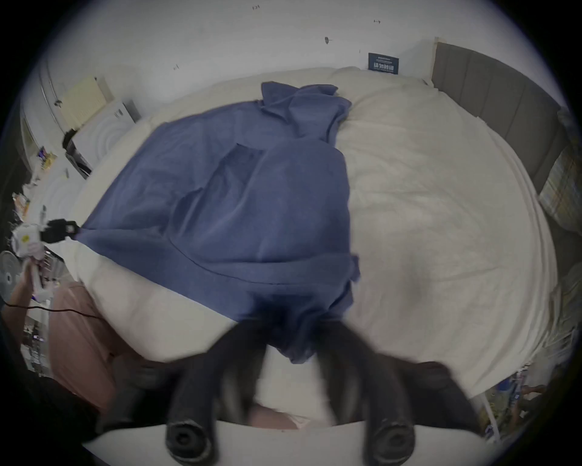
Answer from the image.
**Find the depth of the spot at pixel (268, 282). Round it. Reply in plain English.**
The depth of the spot at pixel (268, 282) is 13 cm.

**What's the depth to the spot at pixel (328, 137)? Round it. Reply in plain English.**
The camera is separated from the spot at pixel (328, 137) by 21 cm.

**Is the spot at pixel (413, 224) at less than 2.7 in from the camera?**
nope

